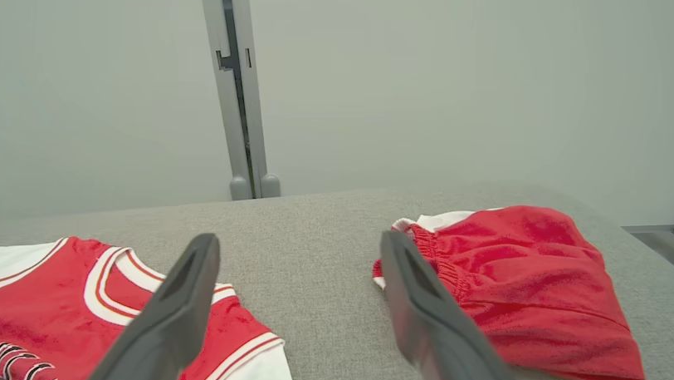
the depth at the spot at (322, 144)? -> 88.4 cm.
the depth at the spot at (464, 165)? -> 93.0 cm.
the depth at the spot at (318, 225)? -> 46.1 cm.
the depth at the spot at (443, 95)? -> 85.7 cm.
